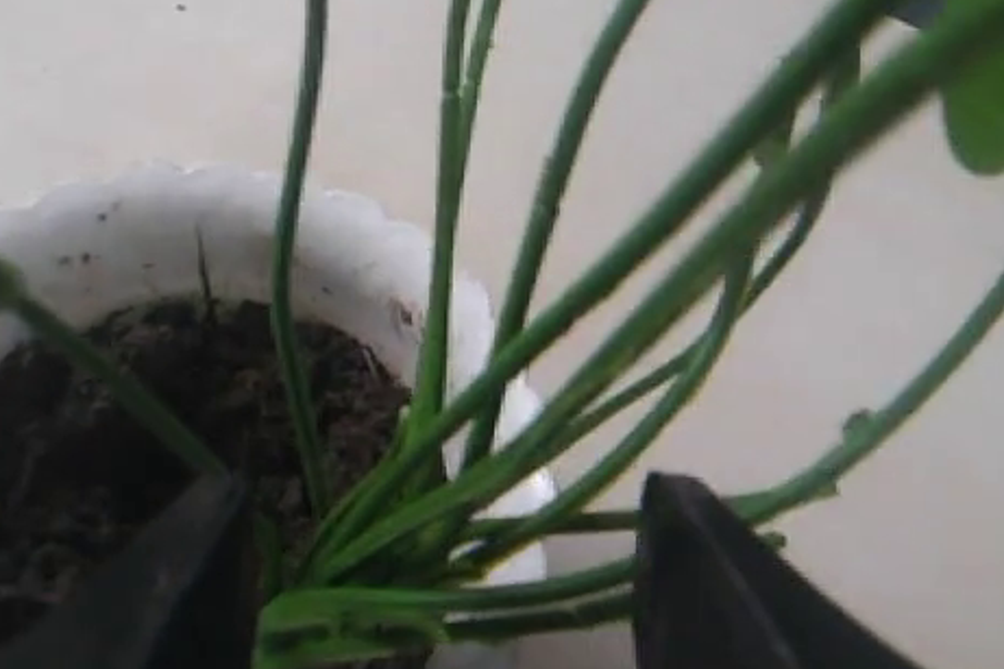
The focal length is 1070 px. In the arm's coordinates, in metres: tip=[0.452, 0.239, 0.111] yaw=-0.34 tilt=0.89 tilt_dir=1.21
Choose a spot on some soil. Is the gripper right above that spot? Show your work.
Soil: at (51, 473)
Going straight down, the gripper lands at: (434, 642)
Gap right in the picture: about -0.071 m
Gap up in the picture: about 0.036 m
Picture right, in the arm's axes = (cos(yaw), sin(yaw)) = (cos(-0.34), sin(-0.34)) = (0.943, -0.333)
Picture up, in the arm's axes = (-sin(yaw), cos(yaw)) = (0.333, 0.943)
Move = gap right * picture right + gap up * picture up = -0.071 * (0.943, -0.333) + 0.036 * (0.333, 0.943) = (-0.055, 0.058) m
Goal = tip + move = (0.452, 0.239) + (-0.055, 0.058) = (0.397, 0.297) m
Length of the move = sqrt((-0.055)^2 + 0.058^2) = 0.080 m
Lined up (within 0.02 m)? 0.080 >= 0.02, so no
